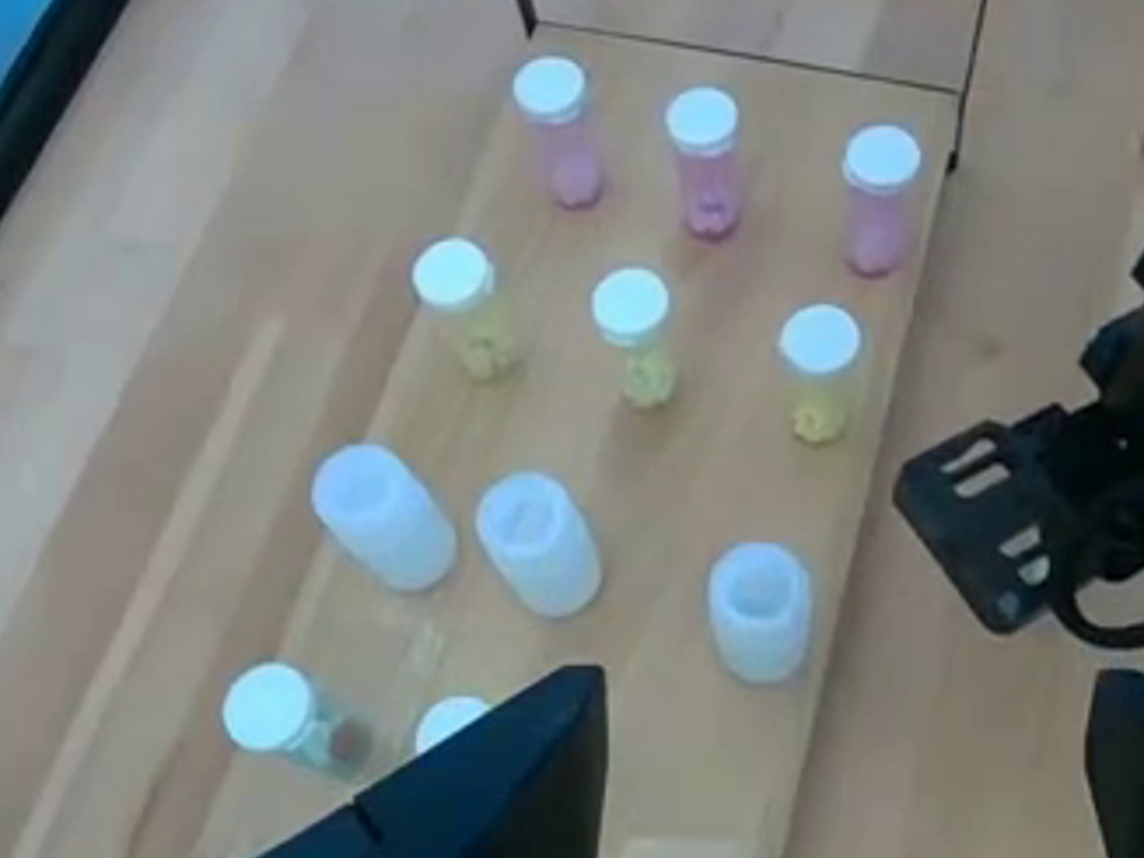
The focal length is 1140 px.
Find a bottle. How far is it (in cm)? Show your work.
Location: (551, 78)
Endpoints: (539, 57), (590, 203)
Size in the image = sqrt((590 - 539)^2 + (203 - 57)^2) = 155 px
Real size ≈ 6.3 cm
Depth = focal length * real size / size in the image = 1140 * 6.3 / 155 = 46.3 cm
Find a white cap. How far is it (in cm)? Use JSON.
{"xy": [886, 148], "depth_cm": 41.1}
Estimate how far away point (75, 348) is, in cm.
51.4
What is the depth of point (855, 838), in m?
0.427
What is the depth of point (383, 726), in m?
0.403
